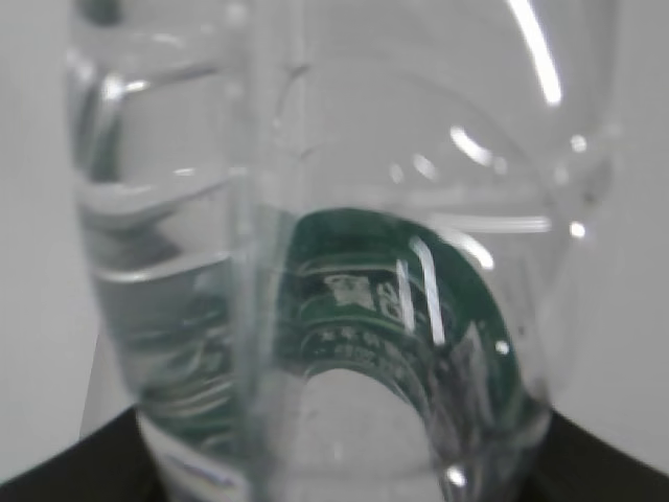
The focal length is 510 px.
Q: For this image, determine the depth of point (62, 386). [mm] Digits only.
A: 349
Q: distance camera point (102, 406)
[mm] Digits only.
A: 404
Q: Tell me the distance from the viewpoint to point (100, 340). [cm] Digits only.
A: 41.5
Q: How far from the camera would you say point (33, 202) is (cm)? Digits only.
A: 31.2
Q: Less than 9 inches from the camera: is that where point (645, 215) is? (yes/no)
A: no
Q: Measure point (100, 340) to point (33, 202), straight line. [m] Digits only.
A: 0.147
